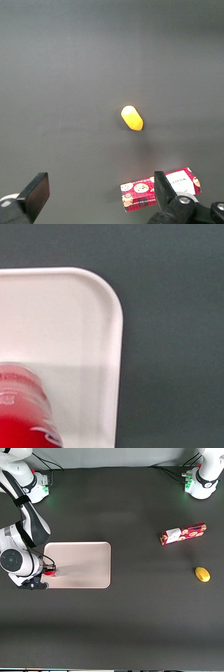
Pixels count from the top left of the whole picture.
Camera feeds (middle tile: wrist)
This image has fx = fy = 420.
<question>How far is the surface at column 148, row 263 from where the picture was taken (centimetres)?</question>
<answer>27.0 centimetres.</answer>
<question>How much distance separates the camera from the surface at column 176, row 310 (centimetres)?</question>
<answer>28.5 centimetres.</answer>
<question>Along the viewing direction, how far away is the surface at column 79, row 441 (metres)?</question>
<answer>0.295 metres.</answer>
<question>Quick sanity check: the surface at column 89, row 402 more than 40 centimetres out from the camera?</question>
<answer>No.</answer>
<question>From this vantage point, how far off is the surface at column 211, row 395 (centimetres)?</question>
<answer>31.3 centimetres.</answer>
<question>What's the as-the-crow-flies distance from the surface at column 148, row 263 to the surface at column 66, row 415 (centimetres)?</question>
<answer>11.3 centimetres.</answer>
